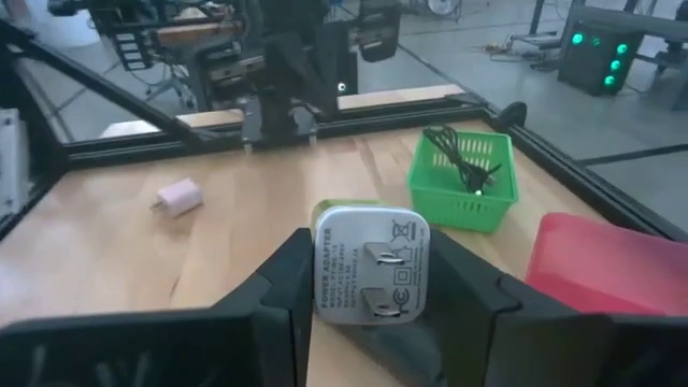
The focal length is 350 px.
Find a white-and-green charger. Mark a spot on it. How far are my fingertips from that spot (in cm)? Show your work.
Where the fingertips would meet: pixel (376, 251), depth ≈ 10.9 cm
White-and-green charger: pixel (370, 263), depth ≈ 9.2 cm
Forward = object depth - fingertip depth = 9.2 - 10.9 = -1.7 cm
Right of the fingertips ≈ -0.3 cm
Down from the fingertips ≈ 0.1 cm
Total distance = √(forward² + right² + down²) = √((-1.7)² + (-0.3)² + 0.1²) = 1.7 cm
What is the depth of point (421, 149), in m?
0.449
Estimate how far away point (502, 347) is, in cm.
6.1
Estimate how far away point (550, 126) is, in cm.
247.0
